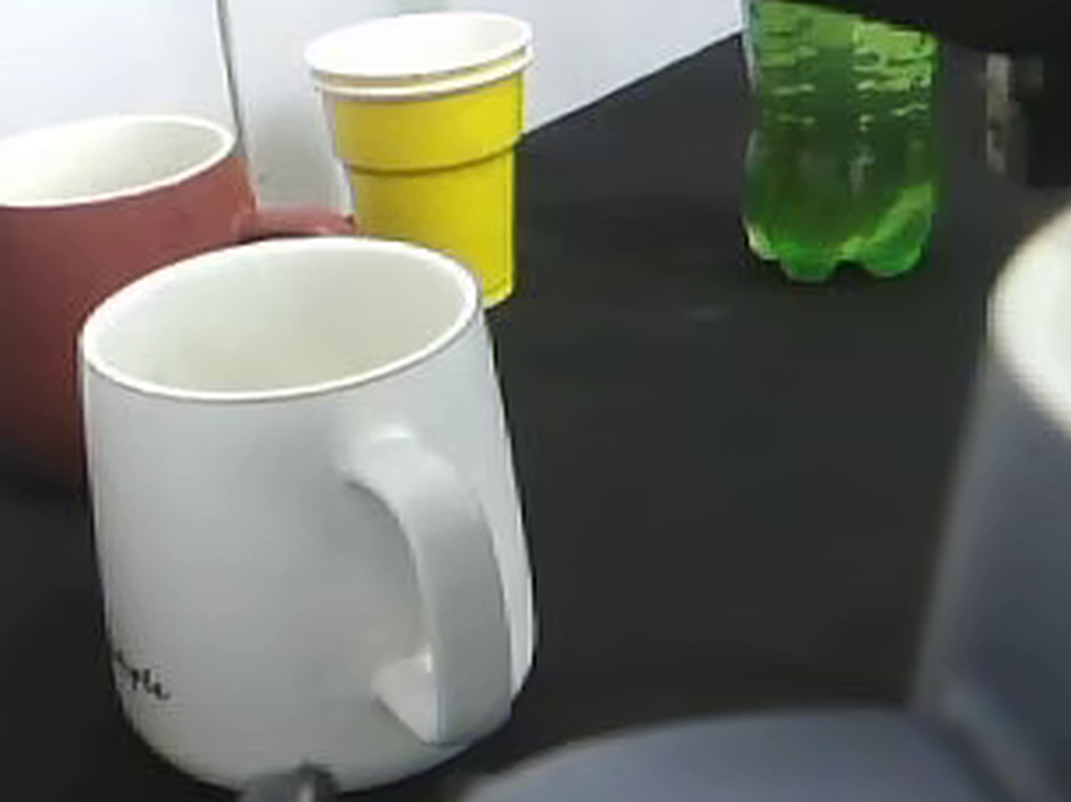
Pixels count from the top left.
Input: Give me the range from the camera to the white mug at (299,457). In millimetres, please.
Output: 309 millimetres
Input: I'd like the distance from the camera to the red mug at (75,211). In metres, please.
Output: 0.443 metres
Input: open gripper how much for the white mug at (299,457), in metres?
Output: 0.083 metres
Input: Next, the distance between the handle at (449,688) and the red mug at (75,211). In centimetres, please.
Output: 19.8 centimetres
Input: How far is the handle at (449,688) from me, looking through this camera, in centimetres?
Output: 29.6 centimetres
